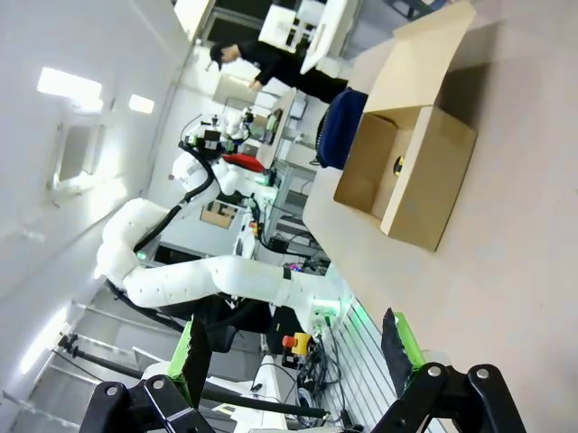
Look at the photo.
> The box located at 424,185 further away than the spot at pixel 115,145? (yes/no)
no
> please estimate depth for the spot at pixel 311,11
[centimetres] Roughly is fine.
about 403 centimetres
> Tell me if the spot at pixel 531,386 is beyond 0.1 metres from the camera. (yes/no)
yes
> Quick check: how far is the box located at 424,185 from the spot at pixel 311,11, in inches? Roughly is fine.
about 186 inches
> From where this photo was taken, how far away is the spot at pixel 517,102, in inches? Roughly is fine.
about 13 inches
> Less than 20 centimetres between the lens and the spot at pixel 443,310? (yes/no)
no
